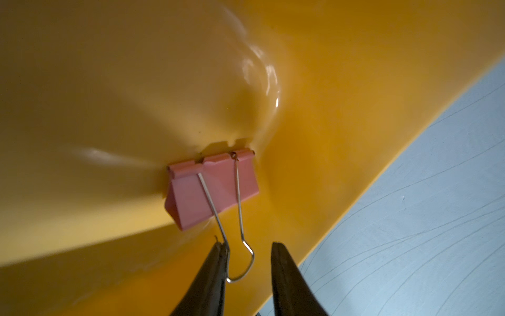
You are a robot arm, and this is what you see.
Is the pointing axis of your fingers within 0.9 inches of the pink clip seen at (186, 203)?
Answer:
No.
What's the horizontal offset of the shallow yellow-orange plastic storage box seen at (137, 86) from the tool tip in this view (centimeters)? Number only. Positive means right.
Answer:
-3.4
